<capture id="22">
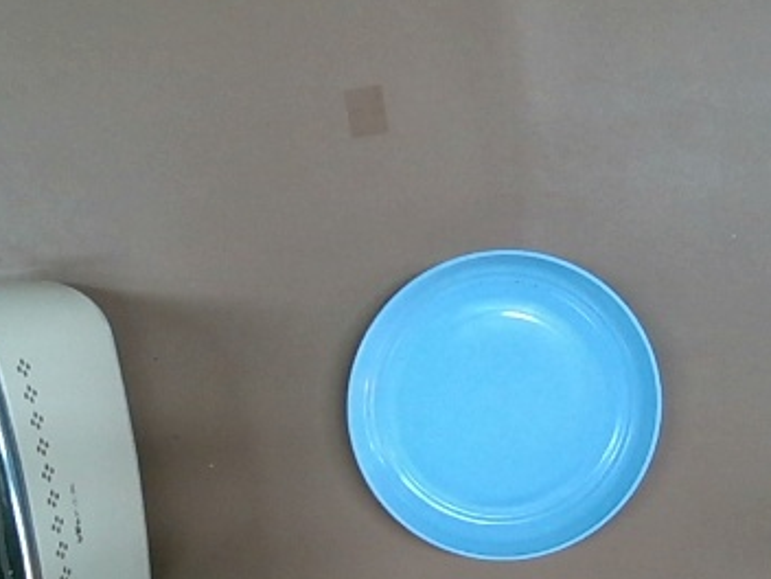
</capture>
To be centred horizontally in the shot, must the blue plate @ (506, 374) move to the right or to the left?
Left.
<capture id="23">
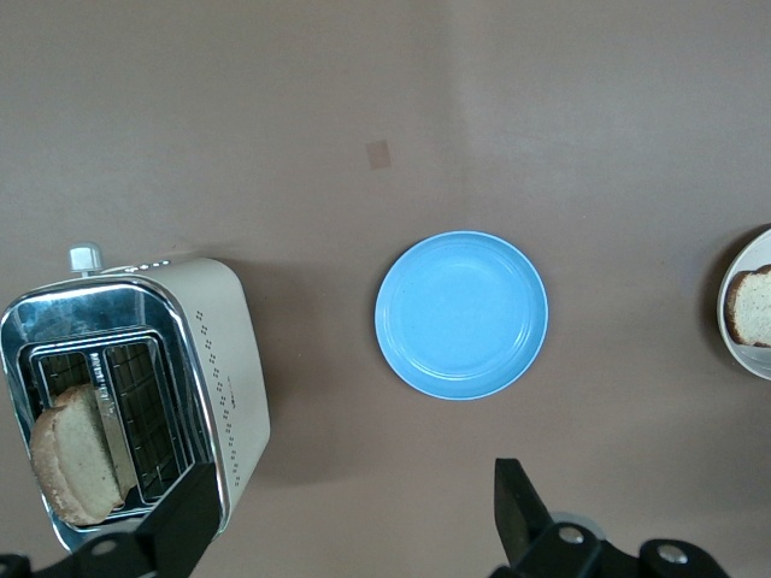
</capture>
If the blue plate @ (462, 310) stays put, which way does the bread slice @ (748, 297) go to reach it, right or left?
Left.
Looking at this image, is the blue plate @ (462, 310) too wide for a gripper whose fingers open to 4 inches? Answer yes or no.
Yes.
